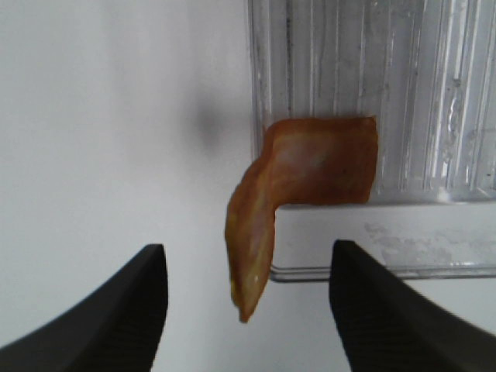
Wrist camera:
Looking at the wrist camera feed, what's the up/down separation between the bacon at x=289, y=181 and the gripper's pointing line in millimetres? Answer in JSON. Positive means down. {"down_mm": -1}
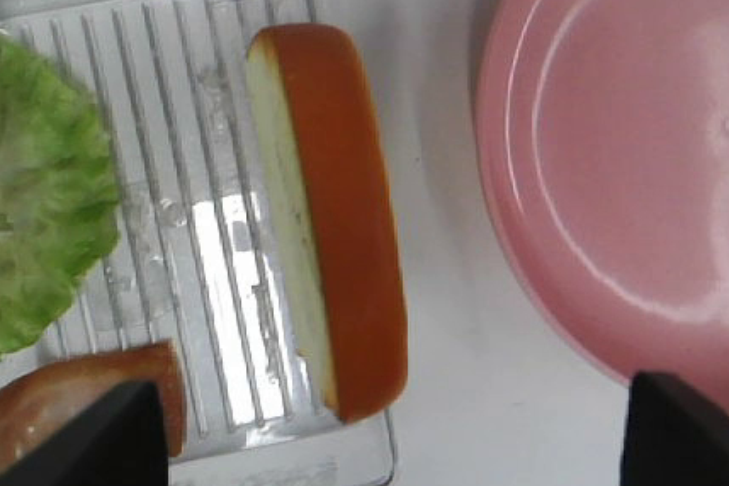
Looking at the wrist camera feed, what's the up/down separation between the bread and the gripper's pointing line in millimetres? Answer in JSON. Use signs: + is down. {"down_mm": -8}
